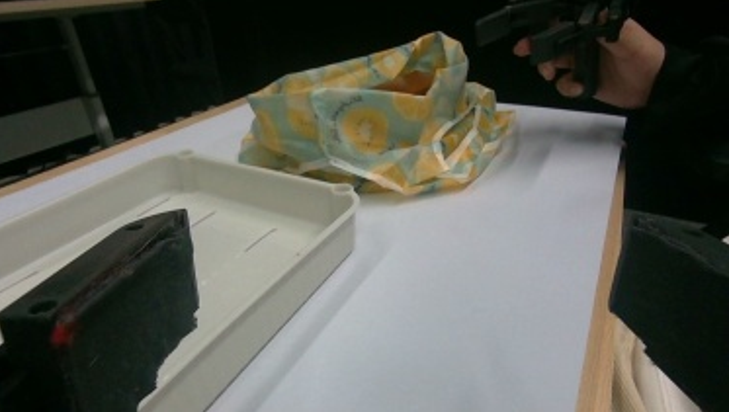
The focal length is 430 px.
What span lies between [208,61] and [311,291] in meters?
1.605

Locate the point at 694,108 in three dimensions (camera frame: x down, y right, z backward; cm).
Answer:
(-9.8, 33.1, -42.4)

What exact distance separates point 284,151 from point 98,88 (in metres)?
1.678

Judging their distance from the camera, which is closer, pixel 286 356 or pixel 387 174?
pixel 286 356

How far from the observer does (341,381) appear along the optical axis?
0.695 feet

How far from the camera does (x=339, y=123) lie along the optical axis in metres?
0.360

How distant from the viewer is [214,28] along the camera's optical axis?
5.114 feet

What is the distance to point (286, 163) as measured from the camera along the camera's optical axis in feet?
1.290

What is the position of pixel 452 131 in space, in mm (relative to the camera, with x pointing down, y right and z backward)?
(-74, 88, -425)

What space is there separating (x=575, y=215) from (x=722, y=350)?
0.297m

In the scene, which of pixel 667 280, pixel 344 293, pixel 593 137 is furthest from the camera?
pixel 593 137

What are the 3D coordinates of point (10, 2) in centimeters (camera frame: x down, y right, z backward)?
(-51.2, -89.2, -107.1)

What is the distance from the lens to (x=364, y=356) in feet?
0.739

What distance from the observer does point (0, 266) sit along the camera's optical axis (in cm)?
27.9

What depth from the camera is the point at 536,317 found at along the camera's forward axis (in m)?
0.247

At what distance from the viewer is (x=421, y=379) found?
212 millimetres

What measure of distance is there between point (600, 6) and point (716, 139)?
206 millimetres

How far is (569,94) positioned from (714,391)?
43.3 cm

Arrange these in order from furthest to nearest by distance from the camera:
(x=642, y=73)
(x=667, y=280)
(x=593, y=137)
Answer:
1. (x=593, y=137)
2. (x=642, y=73)
3. (x=667, y=280)

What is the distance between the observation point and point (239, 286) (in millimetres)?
274

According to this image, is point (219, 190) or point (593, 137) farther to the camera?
point (593, 137)

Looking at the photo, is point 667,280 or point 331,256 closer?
point 667,280

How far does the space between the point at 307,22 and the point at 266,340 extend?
1.105 metres
